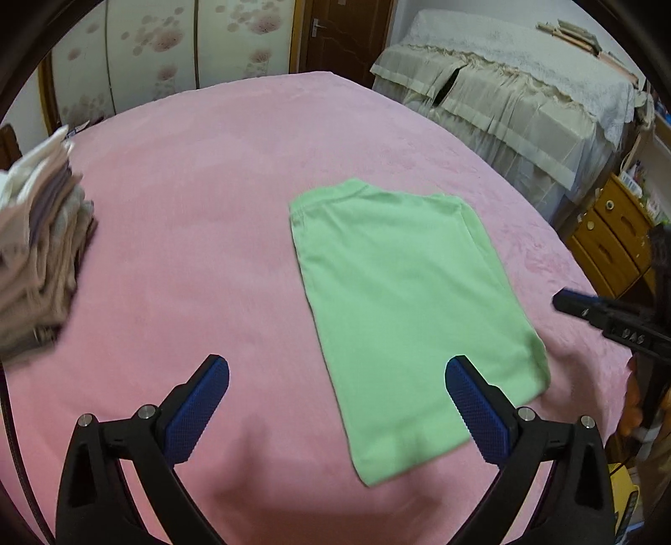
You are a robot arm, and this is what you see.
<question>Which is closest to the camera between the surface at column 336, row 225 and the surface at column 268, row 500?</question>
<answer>Looking at the surface at column 336, row 225 and the surface at column 268, row 500, the camera sits closer to the surface at column 268, row 500.</answer>
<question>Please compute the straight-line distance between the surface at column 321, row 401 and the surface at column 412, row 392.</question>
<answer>Straight-line distance, the surface at column 321, row 401 to the surface at column 412, row 392: 0.077 m.</answer>
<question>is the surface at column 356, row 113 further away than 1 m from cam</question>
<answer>No.</answer>
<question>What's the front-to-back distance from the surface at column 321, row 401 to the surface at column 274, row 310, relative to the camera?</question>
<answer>How much farther the surface at column 274, row 310 is than the surface at column 321, row 401 from the camera: 0.043 m.</answer>
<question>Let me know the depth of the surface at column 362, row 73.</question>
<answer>The surface at column 362, row 73 appears at a camera distance of 2.052 m.</answer>
